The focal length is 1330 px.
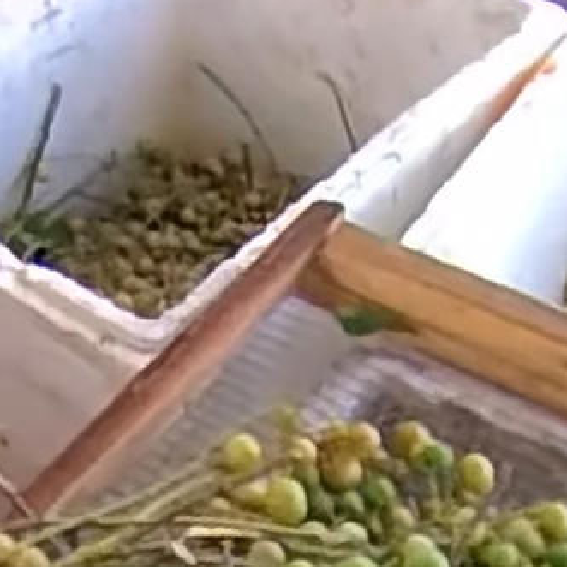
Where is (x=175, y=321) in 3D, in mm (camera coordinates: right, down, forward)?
(-55, 19, 683)

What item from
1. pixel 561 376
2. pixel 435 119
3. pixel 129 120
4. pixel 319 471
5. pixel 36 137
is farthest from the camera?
pixel 129 120

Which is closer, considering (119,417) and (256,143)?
(119,417)

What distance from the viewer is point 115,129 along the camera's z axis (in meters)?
1.134

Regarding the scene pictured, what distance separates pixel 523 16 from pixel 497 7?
0.105 ft

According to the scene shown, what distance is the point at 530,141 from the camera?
2.871ft

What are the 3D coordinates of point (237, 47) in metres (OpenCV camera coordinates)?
(-0.040, -0.206, 1.143)

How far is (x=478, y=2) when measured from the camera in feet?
3.165

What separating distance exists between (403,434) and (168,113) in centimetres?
62.8

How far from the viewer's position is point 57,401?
741 mm

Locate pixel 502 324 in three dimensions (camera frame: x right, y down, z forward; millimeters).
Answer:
(109, 20, 664)

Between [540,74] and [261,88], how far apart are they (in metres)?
0.338

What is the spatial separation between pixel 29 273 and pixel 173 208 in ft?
1.261

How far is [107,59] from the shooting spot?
3.563 ft

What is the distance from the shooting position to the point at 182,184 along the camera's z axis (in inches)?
44.04

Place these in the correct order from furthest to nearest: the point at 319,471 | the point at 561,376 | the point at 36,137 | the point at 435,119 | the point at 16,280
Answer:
the point at 36,137
the point at 435,119
the point at 16,280
the point at 561,376
the point at 319,471

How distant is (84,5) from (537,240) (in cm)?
40.5

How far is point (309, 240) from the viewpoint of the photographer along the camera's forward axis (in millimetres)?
685

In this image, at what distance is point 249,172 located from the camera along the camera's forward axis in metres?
1.166

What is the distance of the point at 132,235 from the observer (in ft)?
3.538

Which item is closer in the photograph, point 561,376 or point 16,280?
point 561,376

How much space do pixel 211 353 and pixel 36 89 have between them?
45.5 cm

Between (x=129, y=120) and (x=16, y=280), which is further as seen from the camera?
(x=129, y=120)
